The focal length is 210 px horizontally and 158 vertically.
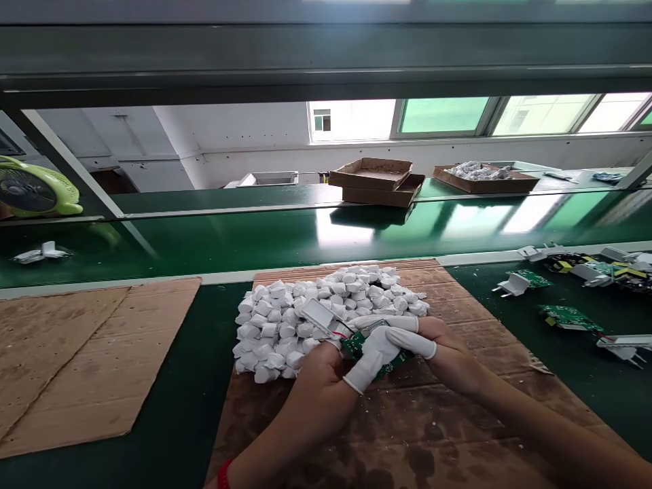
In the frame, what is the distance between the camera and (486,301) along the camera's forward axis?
366 mm

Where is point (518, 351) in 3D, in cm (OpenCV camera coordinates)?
(25.3, 18.6, 28.6)

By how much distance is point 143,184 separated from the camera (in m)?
1.652

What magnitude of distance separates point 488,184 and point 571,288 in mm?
678

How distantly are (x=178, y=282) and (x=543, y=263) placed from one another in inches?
29.70

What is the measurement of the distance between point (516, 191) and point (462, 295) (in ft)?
2.791

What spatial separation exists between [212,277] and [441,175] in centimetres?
118.3

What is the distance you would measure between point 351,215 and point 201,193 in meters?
1.494

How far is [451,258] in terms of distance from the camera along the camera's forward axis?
477mm

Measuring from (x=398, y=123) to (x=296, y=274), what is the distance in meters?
2.207

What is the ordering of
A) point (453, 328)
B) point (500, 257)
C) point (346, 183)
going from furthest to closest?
point (346, 183), point (500, 257), point (453, 328)

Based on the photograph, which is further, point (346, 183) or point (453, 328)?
point (346, 183)

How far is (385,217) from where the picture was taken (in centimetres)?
79.0

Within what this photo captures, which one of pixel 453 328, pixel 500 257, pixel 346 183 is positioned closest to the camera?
pixel 453 328

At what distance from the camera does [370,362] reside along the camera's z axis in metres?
0.180

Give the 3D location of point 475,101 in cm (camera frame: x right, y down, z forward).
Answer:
(131.5, -167.5, 188.5)

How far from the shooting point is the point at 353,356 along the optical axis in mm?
194

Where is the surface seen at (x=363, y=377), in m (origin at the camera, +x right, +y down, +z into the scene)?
(0.030, 0.140, 0.172)

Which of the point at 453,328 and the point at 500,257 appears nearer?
the point at 453,328

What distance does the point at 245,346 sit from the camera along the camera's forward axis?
0.255 m

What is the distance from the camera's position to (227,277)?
43.3 cm

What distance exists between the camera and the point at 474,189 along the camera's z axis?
2.927ft
